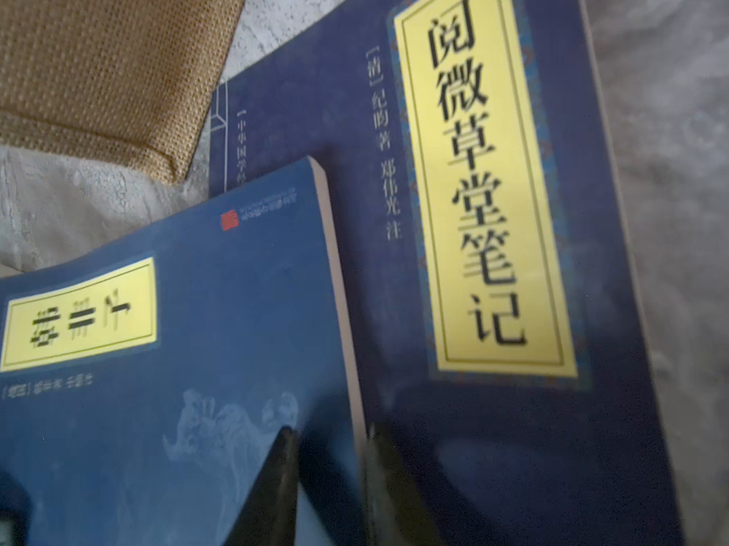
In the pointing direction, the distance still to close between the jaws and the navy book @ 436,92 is 4.2 centimeters.
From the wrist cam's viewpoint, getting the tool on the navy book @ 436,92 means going up.
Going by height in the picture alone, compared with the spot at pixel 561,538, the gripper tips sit higher.
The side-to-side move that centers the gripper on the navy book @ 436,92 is 2.6 centimeters right.
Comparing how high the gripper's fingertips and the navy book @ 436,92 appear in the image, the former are lower.
